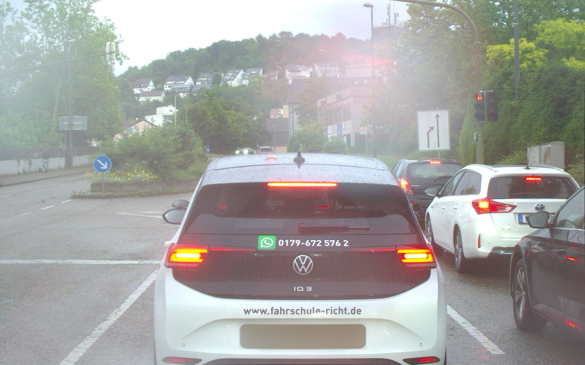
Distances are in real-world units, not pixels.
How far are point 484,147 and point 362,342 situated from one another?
94.3 ft

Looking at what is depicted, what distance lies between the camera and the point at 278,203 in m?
5.81

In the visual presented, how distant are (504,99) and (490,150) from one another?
1.47 meters

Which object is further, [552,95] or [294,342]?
[552,95]

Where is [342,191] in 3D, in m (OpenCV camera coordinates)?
(0.29, 0.07, 5.92)

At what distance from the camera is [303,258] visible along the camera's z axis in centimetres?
584

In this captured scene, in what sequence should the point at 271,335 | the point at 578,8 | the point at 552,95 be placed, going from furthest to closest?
the point at 578,8 > the point at 552,95 > the point at 271,335

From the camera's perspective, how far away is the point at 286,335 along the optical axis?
573 centimetres

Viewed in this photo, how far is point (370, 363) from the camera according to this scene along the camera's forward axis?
571 cm

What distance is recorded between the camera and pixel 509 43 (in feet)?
179

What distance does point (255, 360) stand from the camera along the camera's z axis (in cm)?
573

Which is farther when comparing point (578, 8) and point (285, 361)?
point (578, 8)

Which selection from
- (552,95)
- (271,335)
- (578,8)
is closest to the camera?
(271,335)

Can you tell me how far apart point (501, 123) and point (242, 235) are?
28185 millimetres

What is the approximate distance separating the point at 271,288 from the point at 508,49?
149ft

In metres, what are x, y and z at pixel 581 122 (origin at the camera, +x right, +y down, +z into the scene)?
(7.70, -1.48, 27.61)

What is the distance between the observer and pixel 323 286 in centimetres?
574

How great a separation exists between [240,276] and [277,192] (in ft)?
1.70

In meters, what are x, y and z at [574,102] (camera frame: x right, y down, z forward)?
(7.80, -2.10, 28.72)

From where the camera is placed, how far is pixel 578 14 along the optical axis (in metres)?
56.7

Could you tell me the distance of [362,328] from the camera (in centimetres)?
575

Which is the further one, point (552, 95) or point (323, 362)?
point (552, 95)

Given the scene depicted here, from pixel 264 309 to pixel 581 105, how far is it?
23.9 meters
